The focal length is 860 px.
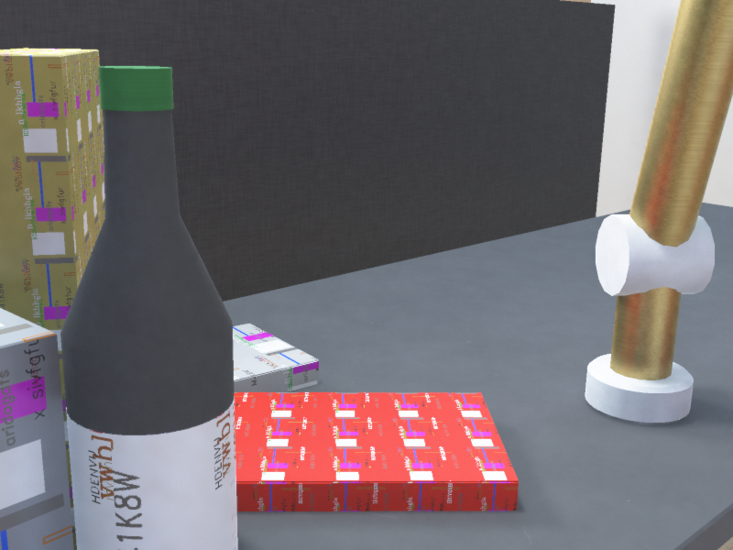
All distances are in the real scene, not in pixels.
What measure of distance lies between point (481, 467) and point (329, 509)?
0.366ft

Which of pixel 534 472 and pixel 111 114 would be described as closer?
pixel 111 114

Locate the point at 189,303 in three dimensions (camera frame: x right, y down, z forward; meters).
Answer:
(-0.076, 0.012, 0.368)

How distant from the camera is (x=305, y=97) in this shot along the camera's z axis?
1337 mm

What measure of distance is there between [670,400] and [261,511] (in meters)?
0.363

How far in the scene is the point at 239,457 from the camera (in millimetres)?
618

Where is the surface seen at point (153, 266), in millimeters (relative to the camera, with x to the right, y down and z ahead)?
(-90, -4, 362)

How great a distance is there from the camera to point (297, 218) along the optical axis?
137.6 cm

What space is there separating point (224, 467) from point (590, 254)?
1032 mm

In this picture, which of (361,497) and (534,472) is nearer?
(361,497)

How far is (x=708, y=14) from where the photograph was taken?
0.614 meters

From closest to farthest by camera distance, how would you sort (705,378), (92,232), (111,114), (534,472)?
(111,114)
(92,232)
(534,472)
(705,378)

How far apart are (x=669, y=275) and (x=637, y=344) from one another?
6.7cm

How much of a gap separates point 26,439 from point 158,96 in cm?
16.6

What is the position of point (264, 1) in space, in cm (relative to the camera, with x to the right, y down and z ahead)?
(-14.8, -39.7, 124.8)

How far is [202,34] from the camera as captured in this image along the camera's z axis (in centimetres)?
118.9

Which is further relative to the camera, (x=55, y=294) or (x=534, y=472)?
(x=534, y=472)

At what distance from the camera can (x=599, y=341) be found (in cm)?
94.3

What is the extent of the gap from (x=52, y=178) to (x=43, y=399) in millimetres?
124

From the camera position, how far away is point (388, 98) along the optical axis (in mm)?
1462

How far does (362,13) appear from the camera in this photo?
138.2cm

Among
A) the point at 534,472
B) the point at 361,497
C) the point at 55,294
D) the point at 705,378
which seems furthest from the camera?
the point at 705,378

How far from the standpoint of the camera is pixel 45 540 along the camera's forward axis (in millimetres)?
406
